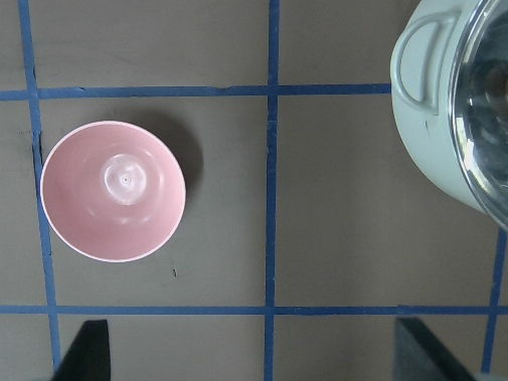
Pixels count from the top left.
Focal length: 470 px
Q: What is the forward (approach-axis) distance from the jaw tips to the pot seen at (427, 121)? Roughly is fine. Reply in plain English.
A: The forward offset of the pot seen at (427, 121) from the gripper's fingertips along the tool axis is 23cm.
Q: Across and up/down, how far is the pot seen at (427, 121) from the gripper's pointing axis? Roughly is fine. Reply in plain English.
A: To center the pot seen at (427, 121) on the tool axis, the gripper moves 16cm right and 7cm up.
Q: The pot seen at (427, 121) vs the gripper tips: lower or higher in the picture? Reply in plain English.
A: The pot seen at (427, 121) is higher in the picture.
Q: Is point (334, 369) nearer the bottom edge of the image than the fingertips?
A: Yes.
